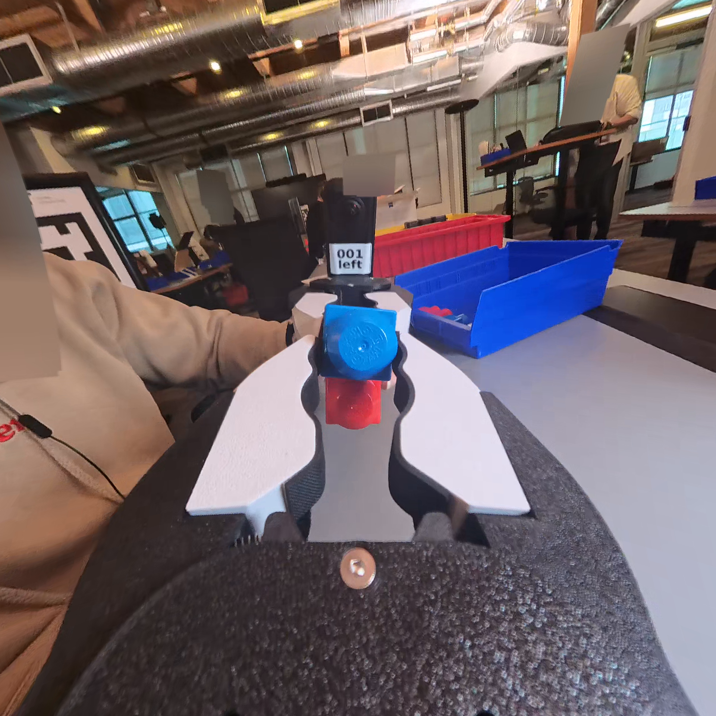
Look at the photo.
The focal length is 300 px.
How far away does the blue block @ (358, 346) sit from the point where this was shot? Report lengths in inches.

4.4 inches

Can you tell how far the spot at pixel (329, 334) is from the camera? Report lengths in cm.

11.7 centimeters

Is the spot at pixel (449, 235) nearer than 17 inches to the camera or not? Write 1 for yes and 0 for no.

0

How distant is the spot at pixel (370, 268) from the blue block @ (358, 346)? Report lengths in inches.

7.8 inches

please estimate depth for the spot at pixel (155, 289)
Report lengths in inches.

122.7 inches

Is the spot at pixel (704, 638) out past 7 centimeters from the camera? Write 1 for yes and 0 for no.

1

